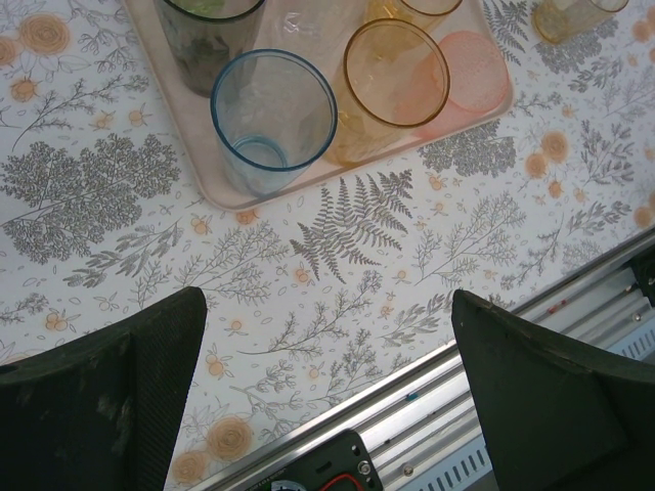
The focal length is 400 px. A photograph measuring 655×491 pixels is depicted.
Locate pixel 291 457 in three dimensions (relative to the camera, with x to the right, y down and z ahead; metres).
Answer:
(-0.031, 0.201, 0.379)

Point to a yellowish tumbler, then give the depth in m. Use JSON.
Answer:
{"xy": [572, 15], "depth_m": 0.490}

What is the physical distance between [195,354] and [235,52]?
25.4 cm

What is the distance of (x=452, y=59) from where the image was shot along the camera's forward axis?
462 millimetres

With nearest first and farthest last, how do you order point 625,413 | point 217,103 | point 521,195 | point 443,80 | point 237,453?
point 625,413, point 217,103, point 443,80, point 237,453, point 521,195

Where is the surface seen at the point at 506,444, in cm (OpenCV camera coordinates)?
(4.8, 5.2, 10.4)

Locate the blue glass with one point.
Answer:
(271, 123)

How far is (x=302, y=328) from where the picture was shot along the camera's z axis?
1.294 ft

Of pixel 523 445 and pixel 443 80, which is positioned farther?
pixel 443 80

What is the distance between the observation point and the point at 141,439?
99mm

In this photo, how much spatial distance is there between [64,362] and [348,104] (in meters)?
0.25

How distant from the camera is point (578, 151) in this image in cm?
50.5

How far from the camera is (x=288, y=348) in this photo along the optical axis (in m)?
0.39

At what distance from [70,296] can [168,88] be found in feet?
0.69

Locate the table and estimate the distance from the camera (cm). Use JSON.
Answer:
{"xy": [338, 235], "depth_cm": 41.3}

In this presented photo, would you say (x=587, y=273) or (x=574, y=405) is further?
(x=587, y=273)

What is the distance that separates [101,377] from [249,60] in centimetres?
23.3

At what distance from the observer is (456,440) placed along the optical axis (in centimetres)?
42.5

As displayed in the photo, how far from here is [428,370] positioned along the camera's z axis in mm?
424

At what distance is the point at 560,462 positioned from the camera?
79 millimetres
